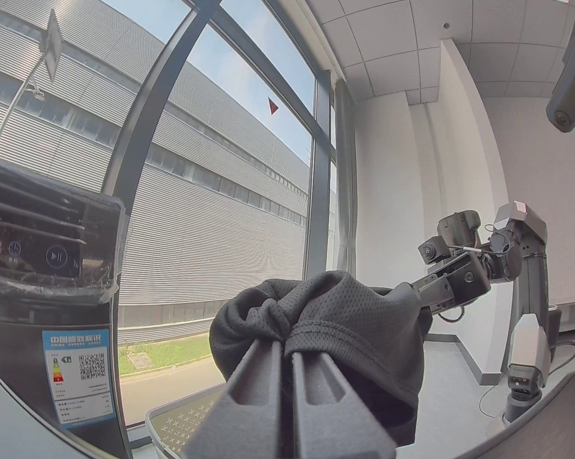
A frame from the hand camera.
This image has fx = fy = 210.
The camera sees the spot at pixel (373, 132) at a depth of 199 centimetres.
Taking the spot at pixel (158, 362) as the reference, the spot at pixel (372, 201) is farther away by 130 centimetres.
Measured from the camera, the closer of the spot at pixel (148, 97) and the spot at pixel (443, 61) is the spot at pixel (148, 97).
